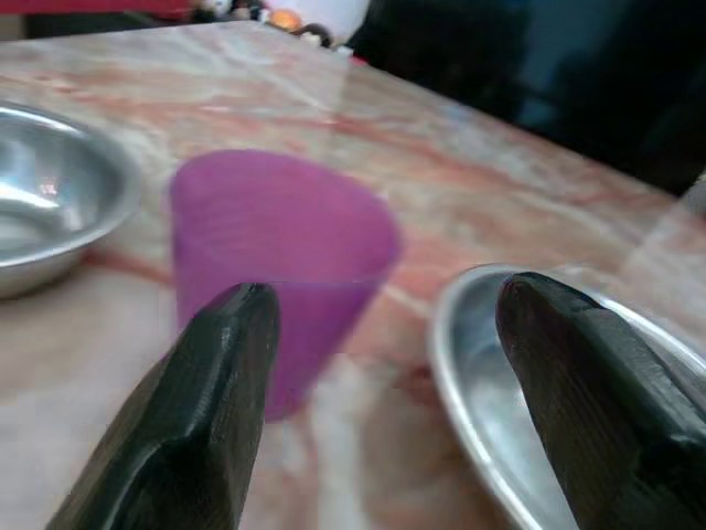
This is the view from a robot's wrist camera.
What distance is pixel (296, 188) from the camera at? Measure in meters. 0.162 m.
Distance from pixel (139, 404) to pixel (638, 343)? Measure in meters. 0.073 m.
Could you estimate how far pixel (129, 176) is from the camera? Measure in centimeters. 19.5 cm.
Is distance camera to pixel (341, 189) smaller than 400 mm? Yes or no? Yes.
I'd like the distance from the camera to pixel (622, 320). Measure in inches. 2.9 in.
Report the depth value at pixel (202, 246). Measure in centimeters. 11.6 cm.
